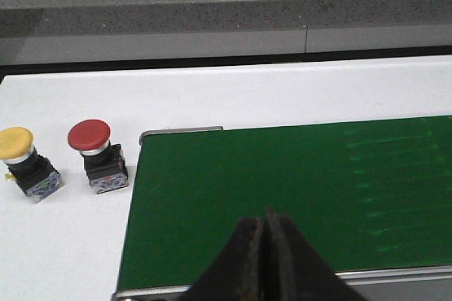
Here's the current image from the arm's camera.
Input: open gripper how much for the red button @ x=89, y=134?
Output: About 37mm.
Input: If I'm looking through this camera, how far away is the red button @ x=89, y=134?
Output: Roughly 374mm from the viewpoint.
